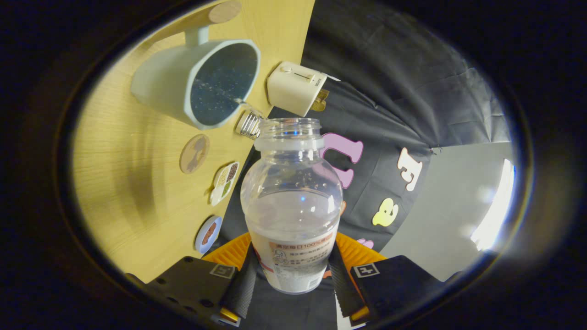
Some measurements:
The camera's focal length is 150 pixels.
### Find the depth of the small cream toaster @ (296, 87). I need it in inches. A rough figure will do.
14in

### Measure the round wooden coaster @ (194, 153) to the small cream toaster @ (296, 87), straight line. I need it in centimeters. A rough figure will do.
33cm

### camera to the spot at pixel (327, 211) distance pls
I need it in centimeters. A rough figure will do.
8cm

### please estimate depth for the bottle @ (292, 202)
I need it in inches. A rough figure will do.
3in

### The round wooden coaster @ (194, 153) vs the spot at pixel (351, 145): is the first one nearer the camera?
yes

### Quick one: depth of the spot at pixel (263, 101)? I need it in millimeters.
455mm

